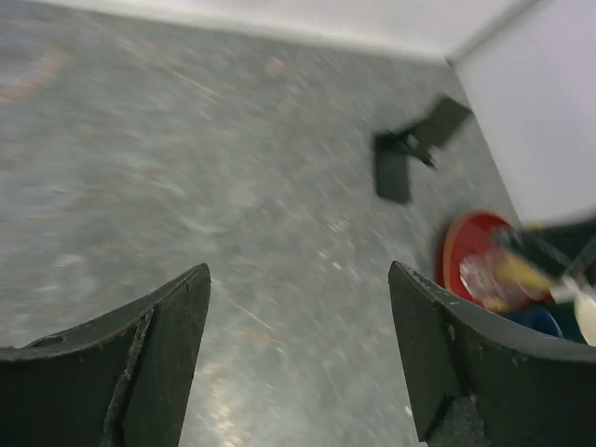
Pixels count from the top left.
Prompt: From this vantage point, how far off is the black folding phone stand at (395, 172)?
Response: 0.579 meters.

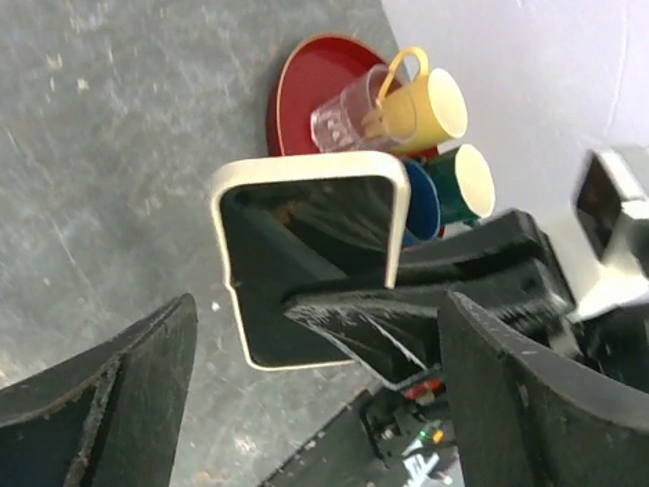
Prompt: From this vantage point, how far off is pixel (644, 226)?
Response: 0.225 meters.

